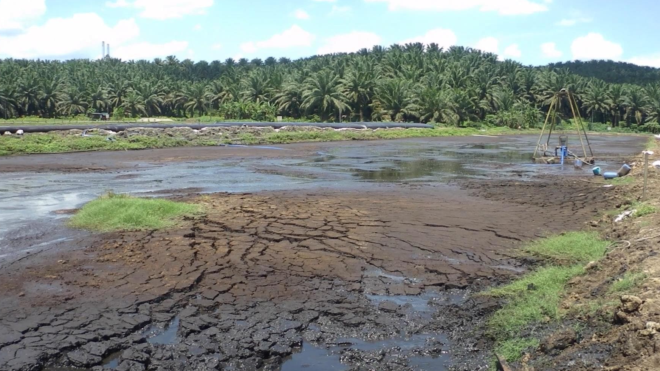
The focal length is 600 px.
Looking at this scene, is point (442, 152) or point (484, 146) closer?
point (442, 152)

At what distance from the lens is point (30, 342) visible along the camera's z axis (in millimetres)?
6592

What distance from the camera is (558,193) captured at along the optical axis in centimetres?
1714

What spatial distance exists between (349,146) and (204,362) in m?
36.3

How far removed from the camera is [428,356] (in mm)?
6581

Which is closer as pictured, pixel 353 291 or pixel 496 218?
pixel 353 291

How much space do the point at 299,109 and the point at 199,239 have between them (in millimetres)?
64166

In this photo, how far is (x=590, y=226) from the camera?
12.3 metres

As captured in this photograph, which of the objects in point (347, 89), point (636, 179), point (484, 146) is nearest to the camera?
point (636, 179)

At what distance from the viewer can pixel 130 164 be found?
26.9 meters

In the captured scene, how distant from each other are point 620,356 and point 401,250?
16.8ft

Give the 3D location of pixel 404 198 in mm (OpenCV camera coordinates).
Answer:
(2004, 360, 16168)

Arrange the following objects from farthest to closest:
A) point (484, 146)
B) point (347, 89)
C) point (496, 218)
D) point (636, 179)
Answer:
point (347, 89), point (484, 146), point (636, 179), point (496, 218)

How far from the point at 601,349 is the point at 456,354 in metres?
1.49

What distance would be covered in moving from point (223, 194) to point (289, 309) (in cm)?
956

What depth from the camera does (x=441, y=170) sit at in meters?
24.4

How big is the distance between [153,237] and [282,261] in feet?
9.54

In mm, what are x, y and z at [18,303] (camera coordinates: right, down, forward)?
(-4073, 1550, 7794)

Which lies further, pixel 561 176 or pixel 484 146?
pixel 484 146

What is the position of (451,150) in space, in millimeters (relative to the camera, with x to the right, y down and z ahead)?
(7624, -2170, 37849)

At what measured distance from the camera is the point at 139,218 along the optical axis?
12.2 metres

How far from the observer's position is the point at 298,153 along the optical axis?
3406 centimetres

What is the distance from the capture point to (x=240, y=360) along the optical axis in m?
6.41
